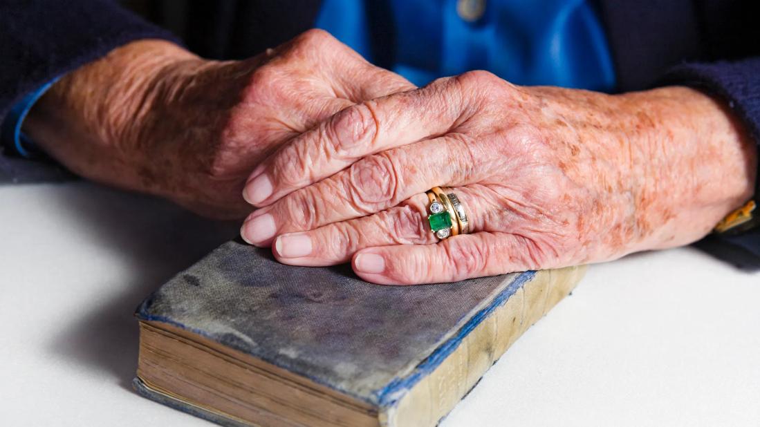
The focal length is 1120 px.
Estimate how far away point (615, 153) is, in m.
0.477
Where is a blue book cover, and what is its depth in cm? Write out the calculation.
Location: (326, 341)
Edge pixels: (140, 350), (572, 287)
Size in pixels = √((572 − 140)² + (350 − 287)²) = 437 px
True size ≈ 15.7 cm
Depth = focal length × true size / size in pixels = 1120 × 15.7 / 437 = 40.2 cm
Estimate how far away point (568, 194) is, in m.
0.456
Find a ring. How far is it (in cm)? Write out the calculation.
Location: (442, 214)
Edge pixels: (434, 187), (448, 236)
Size in pixels = √((448 − 434)² + (236 − 187)²) = 51 px
True size ≈ 2.0 cm
Depth = focal length × true size / size in pixels = 1120 × 2.0 / 51 = 43.9 cm
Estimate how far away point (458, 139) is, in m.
0.444
